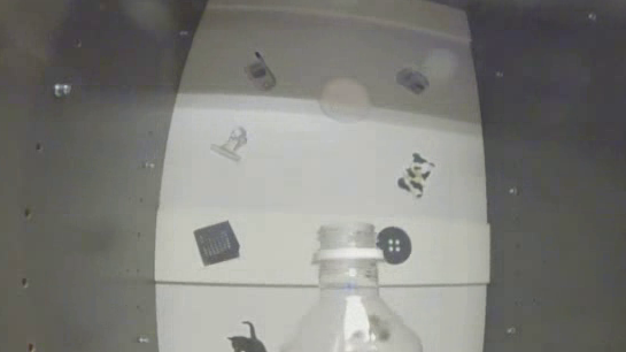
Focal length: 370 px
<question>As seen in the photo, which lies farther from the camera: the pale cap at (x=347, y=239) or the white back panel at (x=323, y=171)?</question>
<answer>The white back panel is the more distant one.</answer>
